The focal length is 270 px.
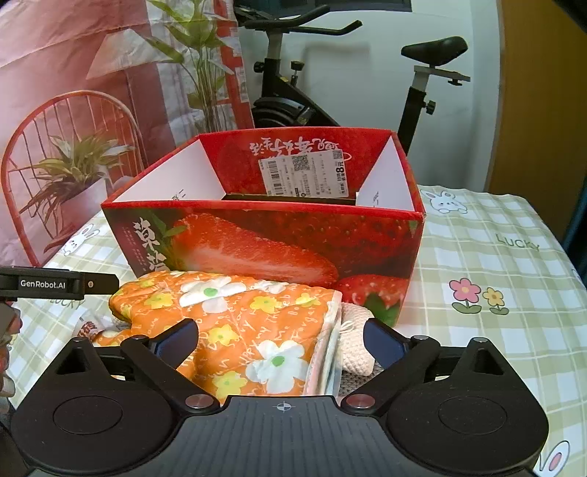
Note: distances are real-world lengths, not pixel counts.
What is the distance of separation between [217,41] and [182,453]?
106.7 centimetres

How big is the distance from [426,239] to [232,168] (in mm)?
319

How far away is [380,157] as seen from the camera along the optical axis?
339 millimetres

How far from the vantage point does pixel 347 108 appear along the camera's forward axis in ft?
3.78

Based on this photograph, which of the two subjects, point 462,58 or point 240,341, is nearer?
point 240,341

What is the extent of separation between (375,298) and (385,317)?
3.0cm

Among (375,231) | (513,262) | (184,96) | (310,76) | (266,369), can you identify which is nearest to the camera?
(266,369)

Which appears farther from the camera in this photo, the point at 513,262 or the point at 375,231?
the point at 513,262

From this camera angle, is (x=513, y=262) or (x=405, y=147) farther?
(x=405, y=147)

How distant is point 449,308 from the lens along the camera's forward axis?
9.81 inches

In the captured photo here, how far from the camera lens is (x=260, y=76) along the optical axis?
101.5 cm

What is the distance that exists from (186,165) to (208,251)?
0.681ft

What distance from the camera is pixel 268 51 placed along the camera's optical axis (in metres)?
0.89

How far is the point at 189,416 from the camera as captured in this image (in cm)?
5.2

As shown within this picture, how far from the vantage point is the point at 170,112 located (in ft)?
2.29

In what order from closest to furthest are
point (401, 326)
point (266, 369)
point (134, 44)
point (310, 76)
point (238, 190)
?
1. point (266, 369)
2. point (401, 326)
3. point (238, 190)
4. point (134, 44)
5. point (310, 76)

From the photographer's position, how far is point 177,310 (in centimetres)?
17.6

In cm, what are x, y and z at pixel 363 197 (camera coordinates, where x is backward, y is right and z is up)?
(-34.8, 11.0, 7.9)

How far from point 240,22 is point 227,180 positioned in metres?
0.88

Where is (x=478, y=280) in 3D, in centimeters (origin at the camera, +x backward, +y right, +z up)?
(-27.1, 24.1, -2.9)

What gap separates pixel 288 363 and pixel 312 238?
0.321 ft

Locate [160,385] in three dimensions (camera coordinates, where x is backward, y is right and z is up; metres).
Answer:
(-0.060, -0.031, -0.033)

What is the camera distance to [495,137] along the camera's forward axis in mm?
493
